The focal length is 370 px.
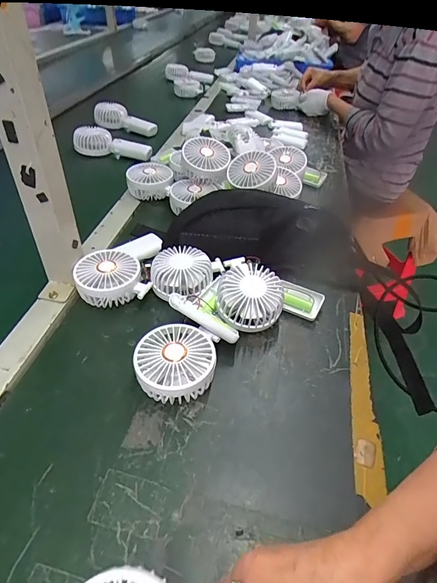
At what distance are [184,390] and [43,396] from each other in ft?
0.531

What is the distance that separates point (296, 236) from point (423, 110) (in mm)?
676

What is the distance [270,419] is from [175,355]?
12.2 cm

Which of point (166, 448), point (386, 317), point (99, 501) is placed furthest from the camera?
point (386, 317)

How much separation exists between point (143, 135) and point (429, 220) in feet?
3.074

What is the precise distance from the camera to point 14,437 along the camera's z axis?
0.373m

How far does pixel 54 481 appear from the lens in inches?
13.57

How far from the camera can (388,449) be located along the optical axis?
1082 mm

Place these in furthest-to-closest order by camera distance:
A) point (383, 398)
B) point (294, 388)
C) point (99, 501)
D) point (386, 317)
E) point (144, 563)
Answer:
1. point (383, 398)
2. point (386, 317)
3. point (294, 388)
4. point (99, 501)
5. point (144, 563)

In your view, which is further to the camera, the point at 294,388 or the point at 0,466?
the point at 294,388

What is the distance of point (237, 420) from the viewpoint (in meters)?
0.391

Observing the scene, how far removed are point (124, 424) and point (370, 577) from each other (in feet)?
0.825

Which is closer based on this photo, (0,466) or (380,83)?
(0,466)

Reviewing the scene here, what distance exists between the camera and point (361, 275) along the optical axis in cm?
57.7

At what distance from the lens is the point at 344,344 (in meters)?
0.470

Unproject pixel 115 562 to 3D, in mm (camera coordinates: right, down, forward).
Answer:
(-84, 219, 300)

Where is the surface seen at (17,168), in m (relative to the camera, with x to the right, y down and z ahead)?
(-0.224, -0.136, 0.413)

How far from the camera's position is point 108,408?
0.403 metres

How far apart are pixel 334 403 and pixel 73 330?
0.329 meters

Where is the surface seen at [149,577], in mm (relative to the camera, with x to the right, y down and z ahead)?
(-45, 185, 240)

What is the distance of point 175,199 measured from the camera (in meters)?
0.645

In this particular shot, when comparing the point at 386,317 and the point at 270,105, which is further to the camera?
the point at 270,105

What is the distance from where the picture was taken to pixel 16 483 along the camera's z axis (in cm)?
34.1
